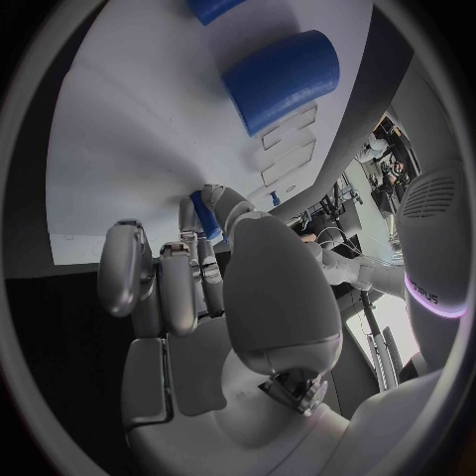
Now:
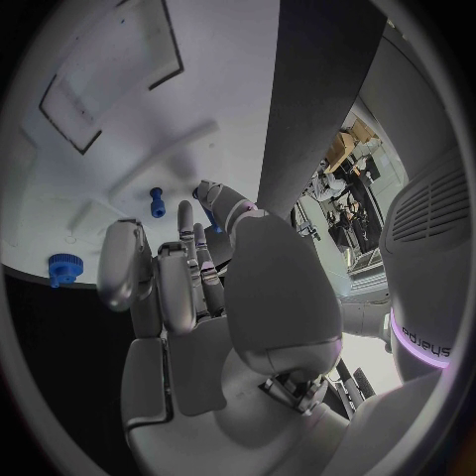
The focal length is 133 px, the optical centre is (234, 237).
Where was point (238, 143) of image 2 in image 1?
[313, 164]
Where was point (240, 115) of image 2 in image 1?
[317, 154]
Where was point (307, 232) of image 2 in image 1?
[349, 196]
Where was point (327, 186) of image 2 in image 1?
[368, 146]
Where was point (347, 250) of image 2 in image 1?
[390, 216]
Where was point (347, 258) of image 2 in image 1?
[390, 225]
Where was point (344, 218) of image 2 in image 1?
[387, 182]
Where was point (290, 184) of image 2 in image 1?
[335, 170]
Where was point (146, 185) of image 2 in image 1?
[269, 190]
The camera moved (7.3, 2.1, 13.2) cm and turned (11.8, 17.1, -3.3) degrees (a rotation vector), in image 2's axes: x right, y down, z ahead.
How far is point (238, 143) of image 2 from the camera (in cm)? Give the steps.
Same point in image 1: (313, 164)
Lens distortion: too large to triangulate
Estimated depth ≈ 11.6 cm
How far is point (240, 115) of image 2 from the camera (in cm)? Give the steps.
Same point in image 1: (317, 154)
Lens distortion: too large to triangulate
Estimated depth ≈ 9.2 cm
